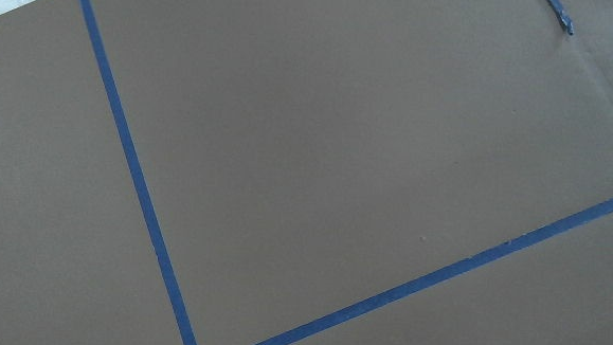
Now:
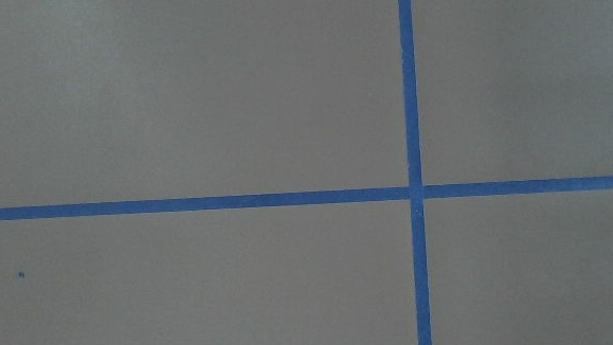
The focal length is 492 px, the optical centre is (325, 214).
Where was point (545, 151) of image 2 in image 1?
[303, 296]
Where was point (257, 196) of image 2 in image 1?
out of view
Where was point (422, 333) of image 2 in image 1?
out of view
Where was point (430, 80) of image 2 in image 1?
[184, 266]
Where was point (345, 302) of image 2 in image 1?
out of view
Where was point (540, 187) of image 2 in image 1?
[308, 331]
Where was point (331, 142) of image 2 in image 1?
out of view
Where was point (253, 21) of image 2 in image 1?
[16, 264]
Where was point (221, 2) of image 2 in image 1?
out of view
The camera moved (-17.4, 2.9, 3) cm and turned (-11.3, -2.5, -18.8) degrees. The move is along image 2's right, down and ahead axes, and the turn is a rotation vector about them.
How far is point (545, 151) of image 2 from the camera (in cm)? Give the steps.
In image 1: (303, 296)
Lens distortion: small
Without the rotation = (303, 296) rotated by (11.3, 2.5, 18.8) degrees = (315, 192)
Disparity in x = 315 - 545 = -230 px
Pixels from centre = 315 - 325 = -10 px
Depth = (focal length * move right - pixels from centre * move ahead) / disparity = (492 * (-17.4) - (-10) * 3) / (-230) = (-8560.8 - (-30)) / (-230) = -8530.8 / (-230) = 37.1 cm
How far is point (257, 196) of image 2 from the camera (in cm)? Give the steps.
In image 1: out of view, so can't triangulate
Depth by eye: about 38.3 cm
